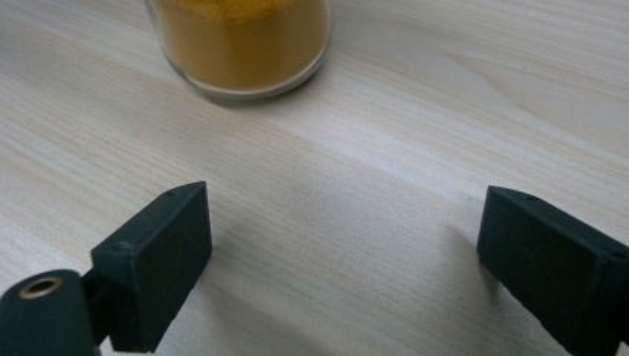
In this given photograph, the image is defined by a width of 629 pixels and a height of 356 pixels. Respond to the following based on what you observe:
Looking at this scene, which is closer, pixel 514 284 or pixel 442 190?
pixel 514 284

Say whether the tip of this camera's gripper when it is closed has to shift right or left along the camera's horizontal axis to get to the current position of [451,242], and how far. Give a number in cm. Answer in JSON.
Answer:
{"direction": "right", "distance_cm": 5.0}

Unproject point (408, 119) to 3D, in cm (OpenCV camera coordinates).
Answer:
(5.0, -3.1, 16.9)

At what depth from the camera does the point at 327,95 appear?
0.177 meters

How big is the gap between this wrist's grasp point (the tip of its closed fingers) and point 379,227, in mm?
39

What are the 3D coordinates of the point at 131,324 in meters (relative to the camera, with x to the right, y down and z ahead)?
(-0.037, 0.029, 0.064)

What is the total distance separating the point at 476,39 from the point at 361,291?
168mm

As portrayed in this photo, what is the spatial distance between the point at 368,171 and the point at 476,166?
0.053 meters

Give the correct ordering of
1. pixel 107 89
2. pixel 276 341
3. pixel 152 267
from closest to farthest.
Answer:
pixel 152 267 → pixel 276 341 → pixel 107 89

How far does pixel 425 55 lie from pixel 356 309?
148 mm

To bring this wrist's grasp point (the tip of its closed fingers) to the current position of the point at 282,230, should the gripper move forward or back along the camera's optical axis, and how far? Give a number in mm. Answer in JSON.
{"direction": "forward", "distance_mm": 29}

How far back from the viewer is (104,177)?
0.505 feet

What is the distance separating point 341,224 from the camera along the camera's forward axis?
0.468 ft

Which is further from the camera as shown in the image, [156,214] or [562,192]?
[562,192]

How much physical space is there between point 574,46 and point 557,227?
0.183 meters

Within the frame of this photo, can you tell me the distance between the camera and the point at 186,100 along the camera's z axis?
17.6 centimetres

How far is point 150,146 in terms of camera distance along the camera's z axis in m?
0.162

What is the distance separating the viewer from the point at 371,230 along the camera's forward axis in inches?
5.56

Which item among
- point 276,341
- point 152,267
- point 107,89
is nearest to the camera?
point 152,267

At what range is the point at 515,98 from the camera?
17.5 cm

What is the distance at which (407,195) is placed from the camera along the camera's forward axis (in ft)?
0.488

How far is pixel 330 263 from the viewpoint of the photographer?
0.443 ft

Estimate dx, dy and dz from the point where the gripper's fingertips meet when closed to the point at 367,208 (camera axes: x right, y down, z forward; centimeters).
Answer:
(1.5, 0.7, 3.4)

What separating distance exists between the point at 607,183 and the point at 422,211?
0.296 ft

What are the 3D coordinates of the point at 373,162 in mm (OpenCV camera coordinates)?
(29, -7, 157)

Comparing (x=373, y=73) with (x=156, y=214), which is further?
(x=373, y=73)

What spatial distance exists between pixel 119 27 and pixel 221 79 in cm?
10.4
